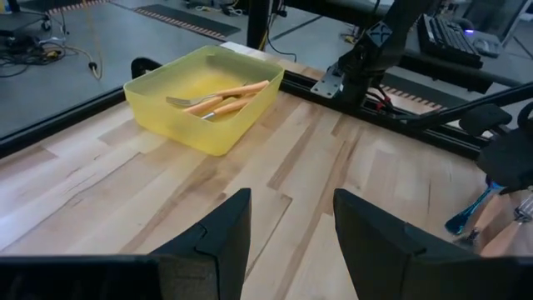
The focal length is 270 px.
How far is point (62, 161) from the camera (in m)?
0.366
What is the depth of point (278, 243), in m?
0.318
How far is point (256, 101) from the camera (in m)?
0.459
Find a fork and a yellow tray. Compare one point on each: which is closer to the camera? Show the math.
Fork: at (228, 92), depth ≈ 53.2 cm
Yellow tray: at (213, 70), depth ≈ 61.1 cm
Comparison: 53.2 < 61.1
Answer: fork
